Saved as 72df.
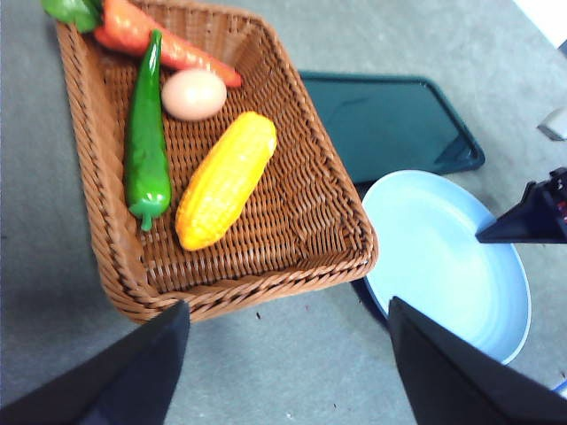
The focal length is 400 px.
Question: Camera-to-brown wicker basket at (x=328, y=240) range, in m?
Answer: around 0.338 metres

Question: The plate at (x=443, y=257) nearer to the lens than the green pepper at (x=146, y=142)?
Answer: nope

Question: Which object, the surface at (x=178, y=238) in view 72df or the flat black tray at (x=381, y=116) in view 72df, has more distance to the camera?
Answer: the flat black tray at (x=381, y=116) in view 72df

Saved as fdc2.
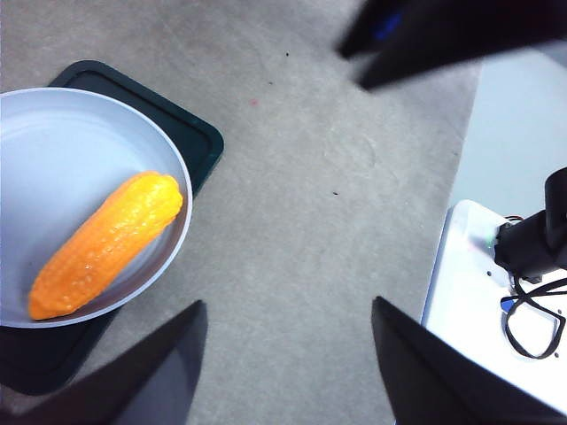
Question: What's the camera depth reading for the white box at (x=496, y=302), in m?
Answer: around 0.433 metres

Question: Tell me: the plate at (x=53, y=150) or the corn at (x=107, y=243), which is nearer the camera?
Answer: the corn

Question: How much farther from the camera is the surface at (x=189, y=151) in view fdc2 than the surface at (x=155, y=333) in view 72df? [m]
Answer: 0.297 metres

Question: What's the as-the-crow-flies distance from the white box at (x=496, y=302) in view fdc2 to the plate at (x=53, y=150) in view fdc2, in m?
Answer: around 0.459 metres

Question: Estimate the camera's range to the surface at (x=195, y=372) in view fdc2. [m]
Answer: around 0.111 metres

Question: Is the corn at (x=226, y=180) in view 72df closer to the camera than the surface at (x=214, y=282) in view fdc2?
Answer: yep

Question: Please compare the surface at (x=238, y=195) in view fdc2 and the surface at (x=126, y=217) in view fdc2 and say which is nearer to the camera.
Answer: the surface at (x=126, y=217) in view fdc2

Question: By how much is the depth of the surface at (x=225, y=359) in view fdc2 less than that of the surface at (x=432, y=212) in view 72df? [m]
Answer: 0.129 metres

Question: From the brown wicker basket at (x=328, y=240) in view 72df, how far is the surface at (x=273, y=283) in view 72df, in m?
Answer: around 0.089 metres

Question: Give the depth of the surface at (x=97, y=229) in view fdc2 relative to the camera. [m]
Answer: around 0.298 metres

